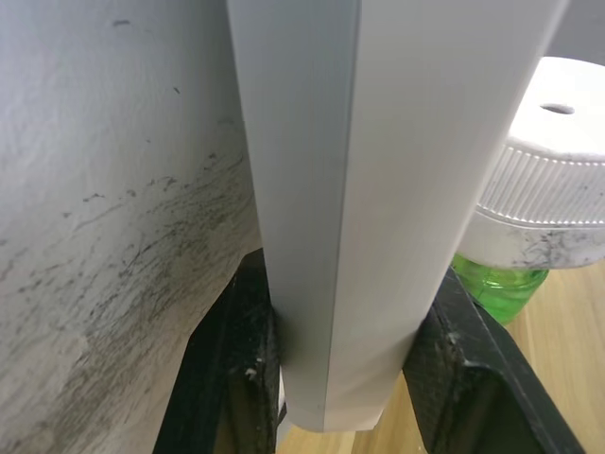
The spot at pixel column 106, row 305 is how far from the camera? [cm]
7cm
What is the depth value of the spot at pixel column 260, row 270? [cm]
8cm
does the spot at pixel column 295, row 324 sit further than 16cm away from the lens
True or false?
false
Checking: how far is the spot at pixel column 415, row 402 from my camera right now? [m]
0.07m
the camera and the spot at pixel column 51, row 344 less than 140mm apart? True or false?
true
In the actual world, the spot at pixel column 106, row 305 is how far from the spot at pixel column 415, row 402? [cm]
6cm
